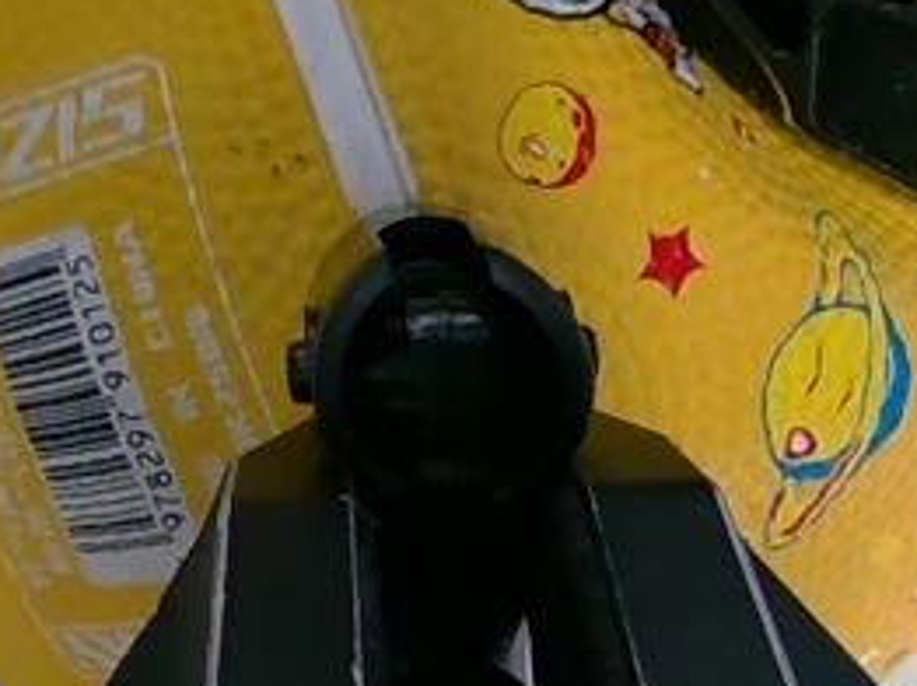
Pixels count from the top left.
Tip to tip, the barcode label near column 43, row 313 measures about 2.8 cm.
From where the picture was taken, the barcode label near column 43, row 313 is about 10.6 cm away.
